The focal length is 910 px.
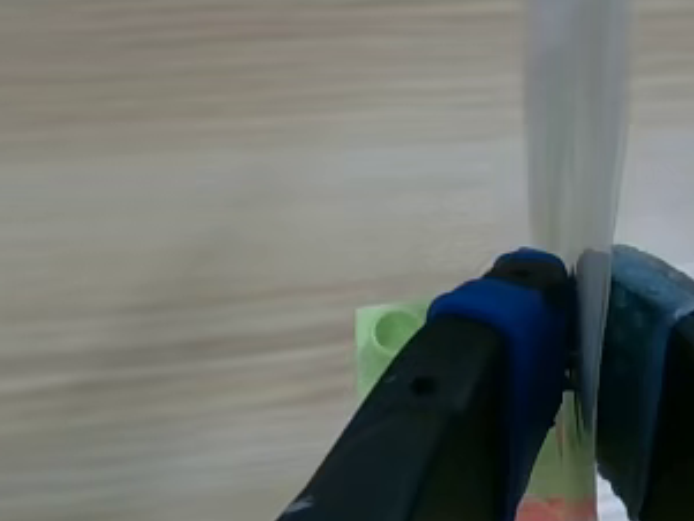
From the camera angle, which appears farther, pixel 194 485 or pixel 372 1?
pixel 372 1

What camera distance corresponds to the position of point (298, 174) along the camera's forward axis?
0.897 feet

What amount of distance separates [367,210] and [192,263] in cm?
5.1

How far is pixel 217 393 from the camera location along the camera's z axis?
22.8 centimetres

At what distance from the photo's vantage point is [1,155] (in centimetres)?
27.7

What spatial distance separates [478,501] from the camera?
0.100 metres

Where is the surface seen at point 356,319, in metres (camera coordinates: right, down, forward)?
(0.003, 0.015, 0.241)

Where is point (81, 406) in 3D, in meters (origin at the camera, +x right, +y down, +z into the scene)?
(-0.061, 0.035, 0.226)

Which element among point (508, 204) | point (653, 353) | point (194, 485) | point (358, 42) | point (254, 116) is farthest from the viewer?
point (358, 42)

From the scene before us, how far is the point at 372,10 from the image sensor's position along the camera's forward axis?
0.323 metres

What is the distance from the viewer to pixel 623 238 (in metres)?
0.259

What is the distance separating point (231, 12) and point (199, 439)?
16.1 centimetres

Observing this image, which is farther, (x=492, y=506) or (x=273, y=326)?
(x=273, y=326)

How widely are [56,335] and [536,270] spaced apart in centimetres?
15.3

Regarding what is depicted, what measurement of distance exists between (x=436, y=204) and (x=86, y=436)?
4.45 inches

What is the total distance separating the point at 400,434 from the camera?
0.085 m

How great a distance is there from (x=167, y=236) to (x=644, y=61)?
0.571ft

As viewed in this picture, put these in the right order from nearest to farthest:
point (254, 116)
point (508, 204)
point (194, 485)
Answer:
point (194, 485), point (508, 204), point (254, 116)

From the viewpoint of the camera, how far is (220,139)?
0.282 metres

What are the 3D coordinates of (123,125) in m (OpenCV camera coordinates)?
(-0.066, -0.041, 0.285)

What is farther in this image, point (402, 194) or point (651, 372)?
point (402, 194)

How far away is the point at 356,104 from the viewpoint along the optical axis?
292 millimetres

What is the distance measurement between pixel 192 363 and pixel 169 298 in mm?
21
